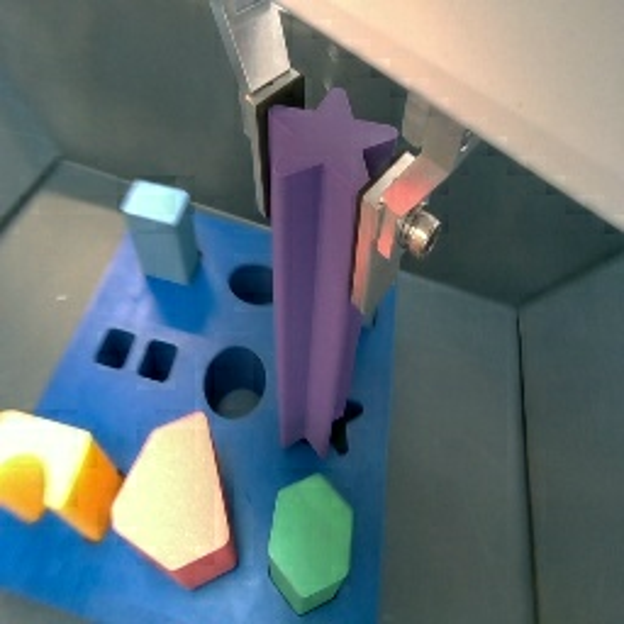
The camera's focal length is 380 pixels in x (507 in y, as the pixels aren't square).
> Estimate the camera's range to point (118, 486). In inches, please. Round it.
9 in
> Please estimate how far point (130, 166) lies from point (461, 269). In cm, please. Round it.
36 cm
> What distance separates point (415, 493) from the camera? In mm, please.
286 mm
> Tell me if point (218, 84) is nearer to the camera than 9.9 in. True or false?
False
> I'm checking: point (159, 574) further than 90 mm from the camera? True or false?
True
